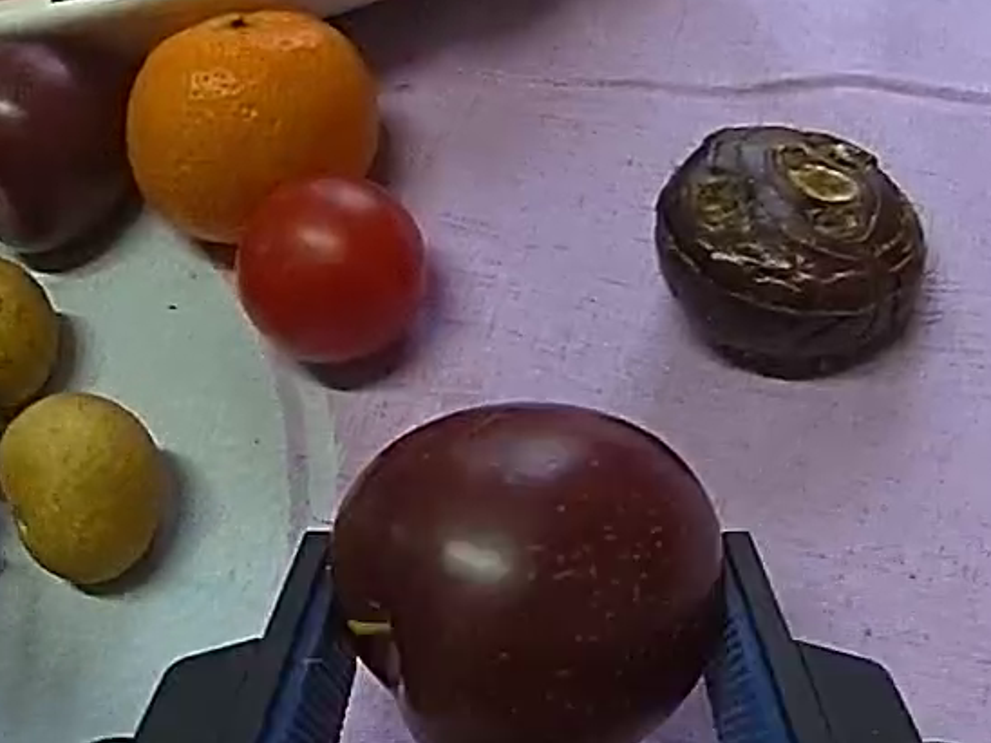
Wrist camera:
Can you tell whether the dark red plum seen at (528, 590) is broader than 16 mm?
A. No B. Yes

B. Yes

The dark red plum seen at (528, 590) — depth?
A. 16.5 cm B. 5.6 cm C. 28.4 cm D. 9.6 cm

D. 9.6 cm

